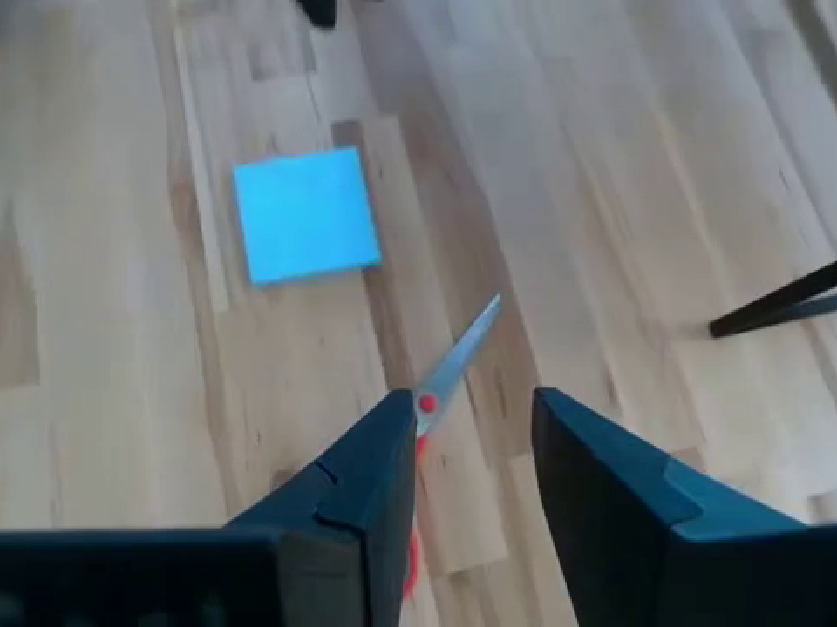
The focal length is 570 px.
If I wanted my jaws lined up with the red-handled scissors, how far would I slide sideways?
0.7 centimetres left.
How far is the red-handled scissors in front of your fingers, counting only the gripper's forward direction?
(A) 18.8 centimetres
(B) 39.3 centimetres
(A)
